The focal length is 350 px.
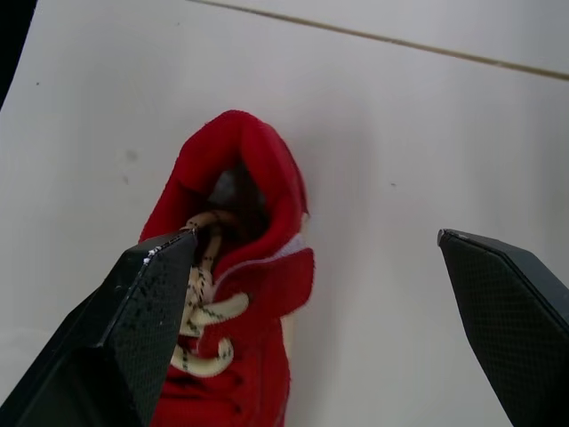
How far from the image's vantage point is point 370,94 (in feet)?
0.519

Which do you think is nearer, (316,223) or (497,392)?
(497,392)

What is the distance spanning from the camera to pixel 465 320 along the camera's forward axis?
0.087m

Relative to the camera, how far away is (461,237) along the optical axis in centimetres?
8.9

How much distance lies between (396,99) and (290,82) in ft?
0.160

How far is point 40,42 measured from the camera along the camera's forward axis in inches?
6.49

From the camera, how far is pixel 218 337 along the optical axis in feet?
0.329

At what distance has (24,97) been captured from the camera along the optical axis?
161mm

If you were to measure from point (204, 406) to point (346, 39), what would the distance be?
160 mm

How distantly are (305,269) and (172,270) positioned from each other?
42mm

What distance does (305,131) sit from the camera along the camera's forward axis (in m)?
0.157

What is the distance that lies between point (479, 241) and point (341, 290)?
7.0cm

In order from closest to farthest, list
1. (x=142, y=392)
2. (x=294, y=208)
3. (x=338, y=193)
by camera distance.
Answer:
1. (x=142, y=392)
2. (x=294, y=208)
3. (x=338, y=193)

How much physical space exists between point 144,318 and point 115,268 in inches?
0.46

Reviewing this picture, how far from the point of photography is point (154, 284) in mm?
72

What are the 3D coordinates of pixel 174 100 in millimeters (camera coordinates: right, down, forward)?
(-51, -53, 159)

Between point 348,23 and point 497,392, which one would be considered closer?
point 497,392

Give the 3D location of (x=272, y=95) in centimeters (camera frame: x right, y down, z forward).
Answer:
(-0.6, -5.5, 15.9)

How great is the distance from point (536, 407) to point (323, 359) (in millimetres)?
88

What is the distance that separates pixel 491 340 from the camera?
0.075 meters

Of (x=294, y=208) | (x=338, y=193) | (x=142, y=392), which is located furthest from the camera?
(x=338, y=193)

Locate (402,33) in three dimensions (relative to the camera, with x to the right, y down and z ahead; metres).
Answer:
(0.054, -0.086, 0.161)

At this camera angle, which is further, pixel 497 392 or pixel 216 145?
pixel 216 145
